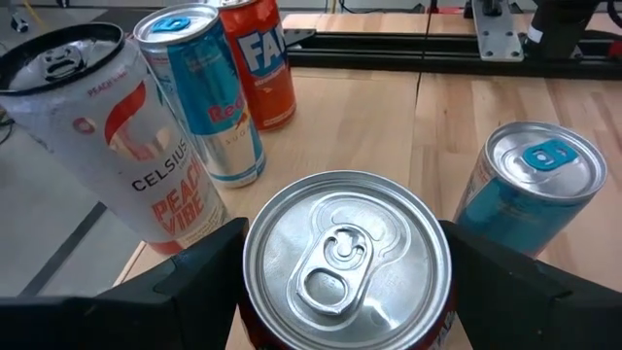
1. The arm sets a ruler down so it separates the blue can seen at (538, 175) from the red Coca-Cola can seen at (348, 259). Which side of the ruler is the blue can seen at (538, 175) on in the image, right or left?
a) right b) left
a
2. If this photo were printed on clear film and viewed from the back, would the blue can seen at (538, 175) be on the left or right of the red Coca-Cola can seen at (348, 259)?
a) left b) right
a
